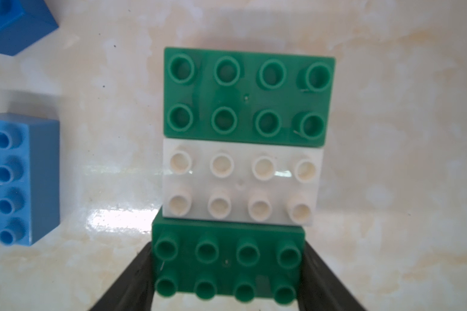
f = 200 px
(1) If a finger tracing straight across the picture must touch the dark blue brick at (1, 15) before the green lego brick at (240, 97), does it start from the right or left? Format: JSON
Solution: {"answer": "left"}
(2) To start with the leftmost of the two items in the image, which should the arm pick up, the dark blue brick at (1, 15) or the green lego brick at (240, 97)? Format: JSON
Solution: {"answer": "the dark blue brick"}
(3) Counting pixel rows from the top of the image, which of the dark blue brick at (1, 15) or the green lego brick at (240, 97) has the lower row index? Format: JSON
Solution: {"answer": "the dark blue brick"}
